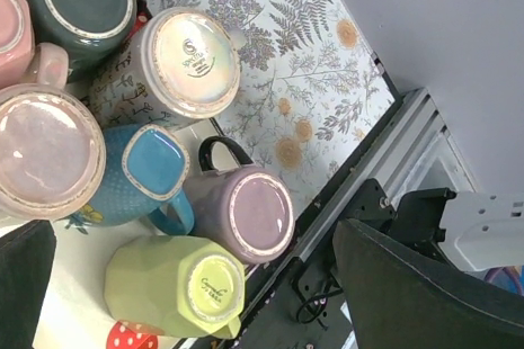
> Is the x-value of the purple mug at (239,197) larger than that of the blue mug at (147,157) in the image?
yes
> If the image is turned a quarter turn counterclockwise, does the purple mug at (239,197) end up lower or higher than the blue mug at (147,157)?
higher
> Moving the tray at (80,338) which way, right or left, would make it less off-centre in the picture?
right
